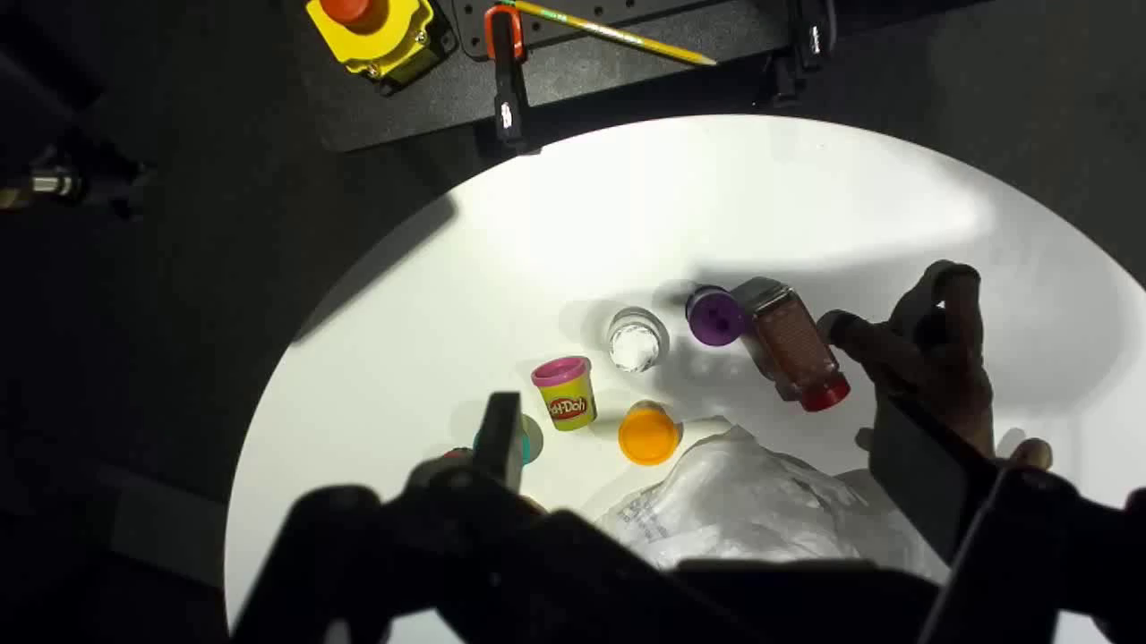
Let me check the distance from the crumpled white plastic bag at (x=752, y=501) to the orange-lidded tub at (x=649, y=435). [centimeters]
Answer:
12.9 cm
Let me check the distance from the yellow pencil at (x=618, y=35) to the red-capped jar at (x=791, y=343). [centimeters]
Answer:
30.7 cm
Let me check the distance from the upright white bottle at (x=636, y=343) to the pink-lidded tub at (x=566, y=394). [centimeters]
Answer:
7.6 cm
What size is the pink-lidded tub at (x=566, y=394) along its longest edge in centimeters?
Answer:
6.6 cm
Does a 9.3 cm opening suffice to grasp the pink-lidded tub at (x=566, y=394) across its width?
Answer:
yes
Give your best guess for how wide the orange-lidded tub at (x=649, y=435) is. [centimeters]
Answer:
5.2 cm
